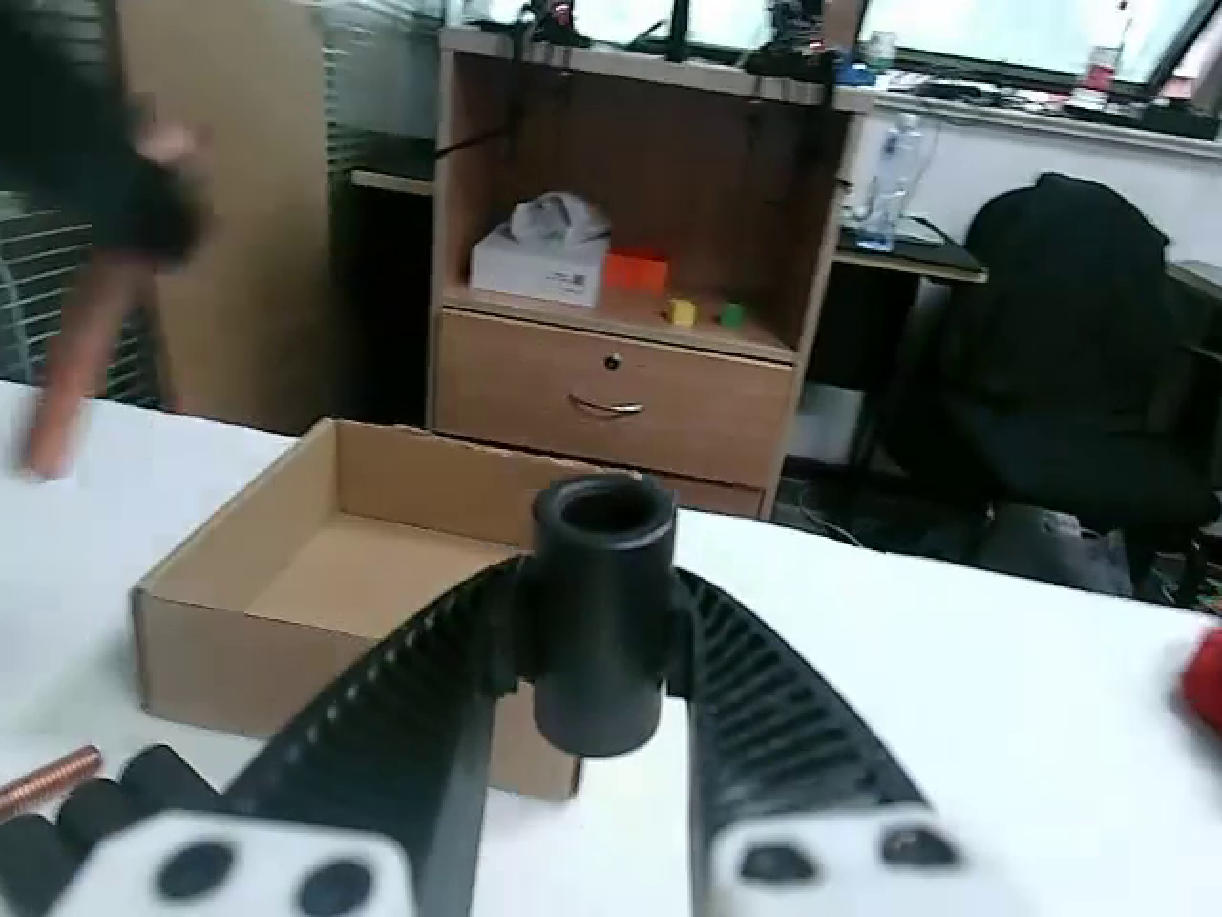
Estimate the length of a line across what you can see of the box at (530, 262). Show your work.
True size ≈ 20.7 cm
Edge pixels: (472, 254), (600, 273)
Size in the image = sqrt((600 - 472)^2 + (273 - 254)^2) = 129 px
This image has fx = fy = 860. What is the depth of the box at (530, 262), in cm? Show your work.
Depth = focal length * true size / size in the image = 860 * 20.7 / 129 = 138.0 cm
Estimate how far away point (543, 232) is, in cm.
139.5
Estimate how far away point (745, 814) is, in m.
0.08
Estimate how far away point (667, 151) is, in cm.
146.9
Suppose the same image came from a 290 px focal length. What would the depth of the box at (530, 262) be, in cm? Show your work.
Depth = focal length * true size / size in the image = 290 * 20.7 / 129 = 46.5 cm
